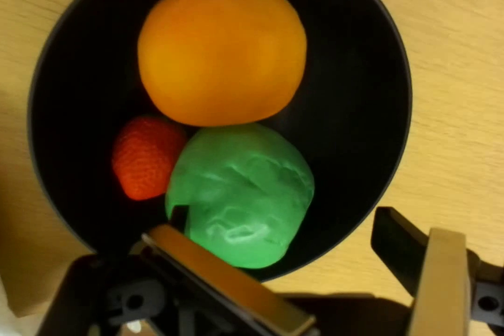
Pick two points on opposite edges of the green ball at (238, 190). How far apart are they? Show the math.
Actual size: about 6.8 cm
Opposite edges: (178, 157), (300, 224)
Size in pixels = sqrt((300 - 178)^2 + (224 - 157)^2) = 139 px
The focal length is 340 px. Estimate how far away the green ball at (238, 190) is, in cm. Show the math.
Distance from the camera = focal length * actual size / size in pixels = 340 * 6.8 / 139 = 16.6 cm
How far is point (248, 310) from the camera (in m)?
0.080
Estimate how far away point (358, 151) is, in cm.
19.3
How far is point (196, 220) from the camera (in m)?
0.155
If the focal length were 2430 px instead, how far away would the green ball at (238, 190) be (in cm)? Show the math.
Distance from the camera = focal length * actual size / size in pixels = 2430 * 6.8 / 139 = 118.9 cm
